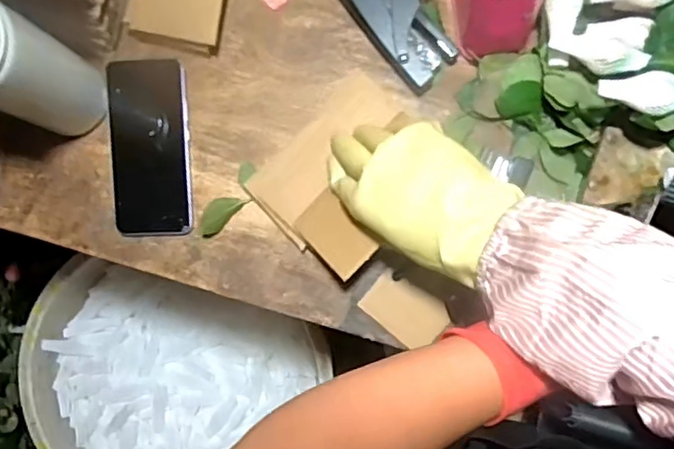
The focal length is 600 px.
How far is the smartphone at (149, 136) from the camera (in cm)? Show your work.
Edge pixels: (145, 58), (154, 236)
Real span across the view ≈ 16.5 cm
Span in the image = √((154 - 145)² + (236 - 58)²) = 178 px
Depth = focal length × real span / span in the image = 600 × 16.5 / 178 = 55.6 cm
